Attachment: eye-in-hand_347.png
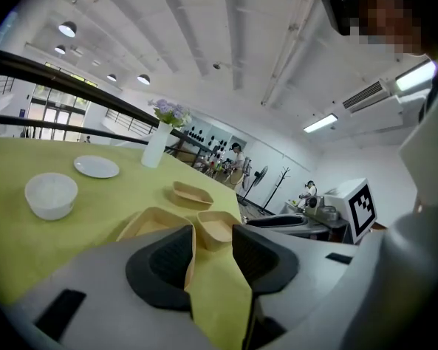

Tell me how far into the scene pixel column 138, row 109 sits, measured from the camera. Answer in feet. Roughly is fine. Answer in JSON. {"estimate_ft": 2}
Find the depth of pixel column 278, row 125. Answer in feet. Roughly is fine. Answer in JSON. {"estimate_ft": 12}
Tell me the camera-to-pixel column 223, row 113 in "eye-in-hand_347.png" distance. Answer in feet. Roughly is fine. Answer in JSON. {"estimate_ft": 12}
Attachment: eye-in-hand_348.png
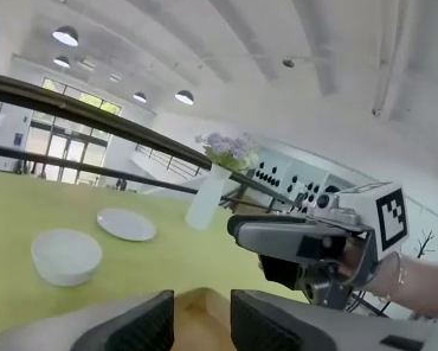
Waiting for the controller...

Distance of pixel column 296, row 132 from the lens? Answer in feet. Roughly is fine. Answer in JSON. {"estimate_ft": 13}
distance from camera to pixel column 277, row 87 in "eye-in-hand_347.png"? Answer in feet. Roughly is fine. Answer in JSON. {"estimate_ft": 8}
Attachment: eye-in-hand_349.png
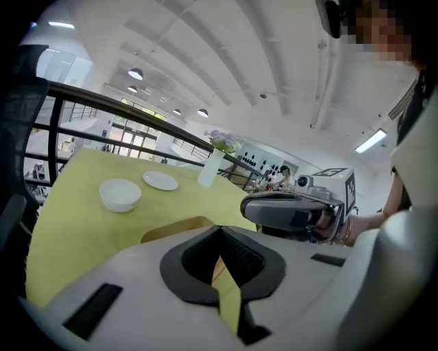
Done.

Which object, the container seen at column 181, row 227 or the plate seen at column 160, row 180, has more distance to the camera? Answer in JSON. {"estimate": "plate"}
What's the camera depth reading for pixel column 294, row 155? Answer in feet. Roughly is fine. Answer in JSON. {"estimate_ft": 10}
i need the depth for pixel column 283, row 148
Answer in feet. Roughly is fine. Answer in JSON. {"estimate_ft": 11}
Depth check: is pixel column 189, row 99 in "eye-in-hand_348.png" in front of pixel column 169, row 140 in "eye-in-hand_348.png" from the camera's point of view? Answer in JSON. {"estimate": false}
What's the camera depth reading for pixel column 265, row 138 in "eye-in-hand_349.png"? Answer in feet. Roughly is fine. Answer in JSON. {"estimate_ft": 13}
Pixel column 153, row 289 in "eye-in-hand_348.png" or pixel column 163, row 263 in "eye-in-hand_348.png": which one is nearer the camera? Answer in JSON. {"estimate": "pixel column 153, row 289 in \"eye-in-hand_348.png\""}
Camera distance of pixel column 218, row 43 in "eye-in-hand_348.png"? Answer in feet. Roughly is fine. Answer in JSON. {"estimate_ft": 12}
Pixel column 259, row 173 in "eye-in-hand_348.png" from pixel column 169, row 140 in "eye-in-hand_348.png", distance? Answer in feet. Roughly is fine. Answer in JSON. {"estimate_ft": 18}
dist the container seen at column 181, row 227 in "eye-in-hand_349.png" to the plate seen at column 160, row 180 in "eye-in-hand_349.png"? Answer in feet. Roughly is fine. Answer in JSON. {"estimate_ft": 1}
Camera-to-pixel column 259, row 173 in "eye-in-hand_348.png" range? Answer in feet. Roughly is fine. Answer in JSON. {"estimate_ft": 19}
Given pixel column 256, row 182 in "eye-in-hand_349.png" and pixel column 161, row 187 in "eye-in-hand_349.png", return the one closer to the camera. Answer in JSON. {"estimate": "pixel column 161, row 187 in \"eye-in-hand_349.png\""}
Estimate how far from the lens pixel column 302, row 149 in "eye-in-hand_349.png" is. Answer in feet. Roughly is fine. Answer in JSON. {"estimate_ft": 10}
